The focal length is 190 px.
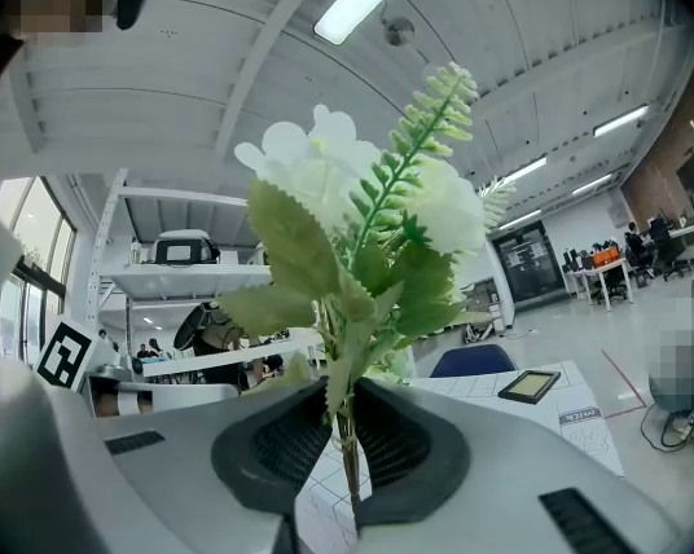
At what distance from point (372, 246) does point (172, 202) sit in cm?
132.3

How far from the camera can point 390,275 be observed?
0.096 meters

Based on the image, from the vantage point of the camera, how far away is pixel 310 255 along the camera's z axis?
3.36 inches

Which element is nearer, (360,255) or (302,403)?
(302,403)

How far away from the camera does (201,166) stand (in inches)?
60.28

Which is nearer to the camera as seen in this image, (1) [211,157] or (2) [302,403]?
(2) [302,403]

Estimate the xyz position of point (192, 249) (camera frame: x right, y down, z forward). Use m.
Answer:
(-0.791, -0.147, 0.838)

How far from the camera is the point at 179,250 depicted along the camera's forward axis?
80.1cm

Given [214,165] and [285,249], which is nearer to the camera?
[285,249]

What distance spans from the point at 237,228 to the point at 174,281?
24.16 inches

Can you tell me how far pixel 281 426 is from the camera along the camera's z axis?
60 millimetres

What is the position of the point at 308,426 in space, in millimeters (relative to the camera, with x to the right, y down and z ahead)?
(-18, 69, 76)

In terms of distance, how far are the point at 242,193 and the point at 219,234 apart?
43.50 inches

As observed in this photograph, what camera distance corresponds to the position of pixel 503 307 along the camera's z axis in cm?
387.3

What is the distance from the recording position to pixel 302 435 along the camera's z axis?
7.1 centimetres

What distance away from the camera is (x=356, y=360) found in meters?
0.092

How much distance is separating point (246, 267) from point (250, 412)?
103.4cm
